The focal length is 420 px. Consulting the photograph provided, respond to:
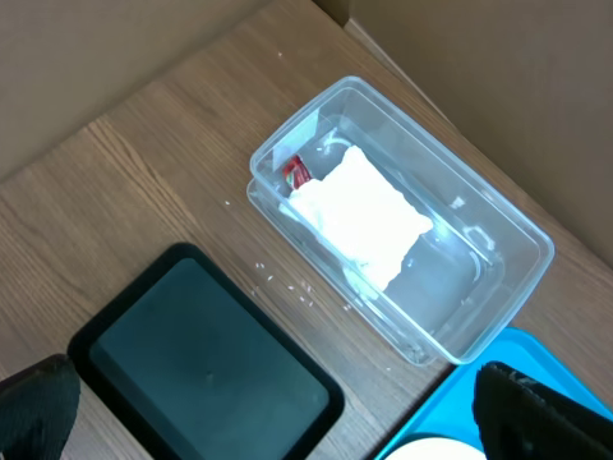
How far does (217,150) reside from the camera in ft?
1.87

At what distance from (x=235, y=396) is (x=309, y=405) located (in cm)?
8.6

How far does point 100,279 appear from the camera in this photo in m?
0.49

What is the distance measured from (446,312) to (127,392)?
1.303ft

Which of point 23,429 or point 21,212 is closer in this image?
point 23,429

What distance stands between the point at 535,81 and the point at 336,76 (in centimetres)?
26.8

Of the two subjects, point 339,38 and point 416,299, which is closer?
point 416,299

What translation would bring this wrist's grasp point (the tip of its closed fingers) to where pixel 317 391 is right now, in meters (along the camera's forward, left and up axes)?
(0.391, -0.019, -0.155)

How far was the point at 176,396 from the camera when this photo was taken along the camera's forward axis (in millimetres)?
464

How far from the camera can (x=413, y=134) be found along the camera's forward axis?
1.674ft

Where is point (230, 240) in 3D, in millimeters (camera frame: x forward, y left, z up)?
(532, 99, -14)

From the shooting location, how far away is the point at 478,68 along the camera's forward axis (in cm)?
55.4

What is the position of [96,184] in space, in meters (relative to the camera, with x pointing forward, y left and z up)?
(0.532, 0.279, 0.060)

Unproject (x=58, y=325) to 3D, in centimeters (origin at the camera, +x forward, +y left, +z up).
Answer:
(47.2, 29.6, -11.3)

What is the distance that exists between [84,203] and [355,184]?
0.36 meters

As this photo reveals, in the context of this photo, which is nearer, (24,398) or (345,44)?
(24,398)

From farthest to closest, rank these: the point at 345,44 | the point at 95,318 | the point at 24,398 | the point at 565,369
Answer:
the point at 345,44 → the point at 565,369 → the point at 95,318 → the point at 24,398

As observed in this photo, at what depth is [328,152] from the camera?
580mm

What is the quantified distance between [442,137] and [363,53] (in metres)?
0.18

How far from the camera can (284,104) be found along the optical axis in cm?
60.9

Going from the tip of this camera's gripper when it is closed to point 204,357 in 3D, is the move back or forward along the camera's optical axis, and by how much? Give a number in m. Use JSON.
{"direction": "forward", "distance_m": 0.386}

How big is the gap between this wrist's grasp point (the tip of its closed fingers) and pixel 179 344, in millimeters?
425

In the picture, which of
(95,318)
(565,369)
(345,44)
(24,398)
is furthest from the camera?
(345,44)

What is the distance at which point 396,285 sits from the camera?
0.54m

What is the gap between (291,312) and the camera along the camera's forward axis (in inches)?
20.24

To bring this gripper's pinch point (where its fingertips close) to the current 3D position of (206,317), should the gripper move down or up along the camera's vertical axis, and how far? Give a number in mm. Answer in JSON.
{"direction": "down", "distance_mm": 72}

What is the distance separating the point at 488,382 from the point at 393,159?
0.51 meters
